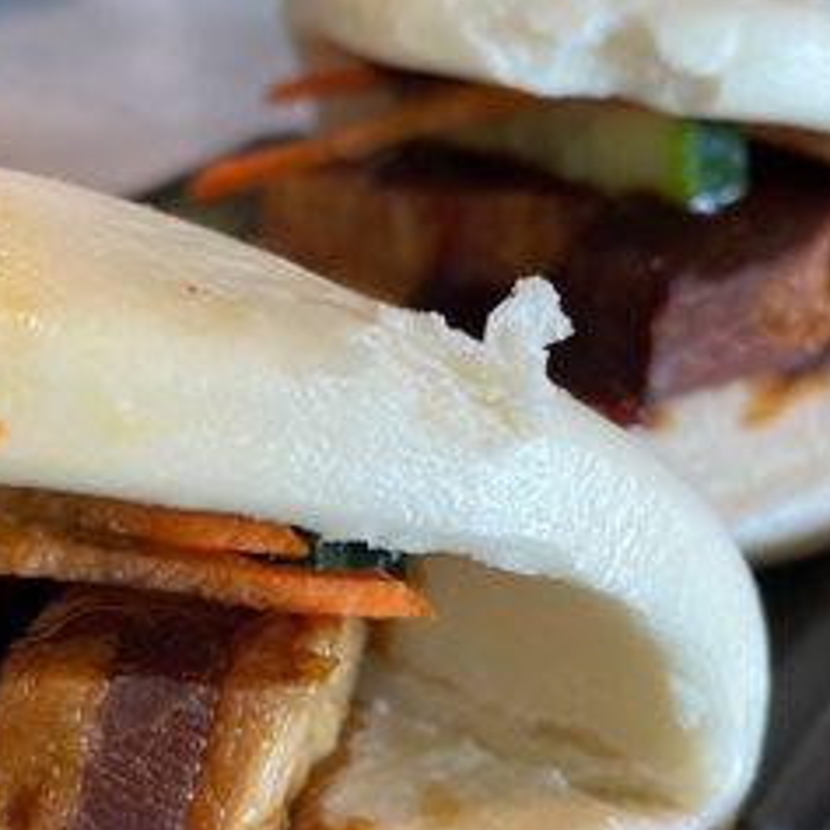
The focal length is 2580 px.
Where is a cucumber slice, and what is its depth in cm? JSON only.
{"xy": [621, 148], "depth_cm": 26.4}
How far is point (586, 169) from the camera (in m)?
0.268
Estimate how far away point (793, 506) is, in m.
0.249
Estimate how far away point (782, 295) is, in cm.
26.1
